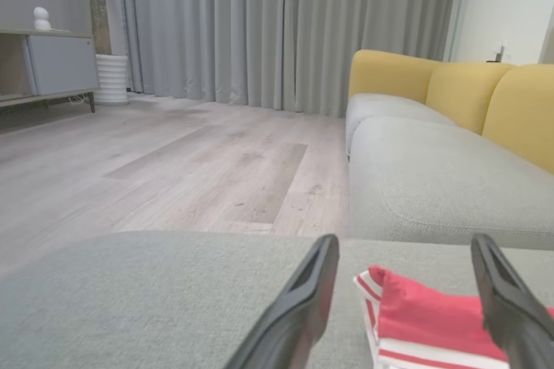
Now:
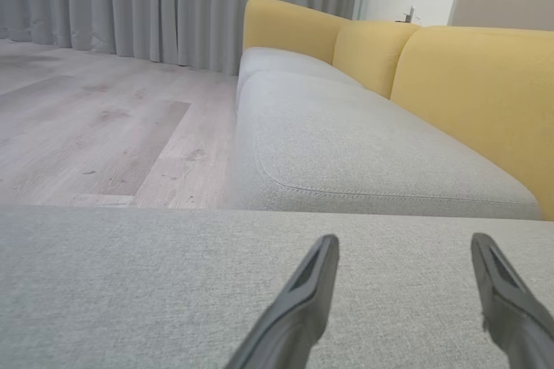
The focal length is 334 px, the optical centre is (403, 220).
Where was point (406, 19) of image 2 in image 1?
[497, 58]
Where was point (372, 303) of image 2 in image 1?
hidden
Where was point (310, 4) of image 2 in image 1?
[405, 50]
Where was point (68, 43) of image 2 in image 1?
[213, 98]
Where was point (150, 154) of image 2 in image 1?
[281, 189]
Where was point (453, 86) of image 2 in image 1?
[547, 123]
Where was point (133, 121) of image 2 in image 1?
[266, 161]
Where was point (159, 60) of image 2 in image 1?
[281, 108]
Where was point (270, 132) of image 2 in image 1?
[390, 175]
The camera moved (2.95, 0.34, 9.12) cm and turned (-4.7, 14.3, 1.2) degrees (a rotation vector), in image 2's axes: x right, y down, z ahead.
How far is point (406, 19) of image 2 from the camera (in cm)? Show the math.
Match in image 1: (497, 58)
Lens distortion: small
Corrected for the turn = (497, 58) rotated by (4.7, -14.3, -1.2) degrees = (410, 28)
Disparity in y = 28 − 19 = 9 px, too small to triangulate
Depth by eye ≈ 206.5 cm
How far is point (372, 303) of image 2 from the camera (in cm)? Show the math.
Match in image 1: hidden, so can't triangulate
Depth by eye ≈ 20.3 cm
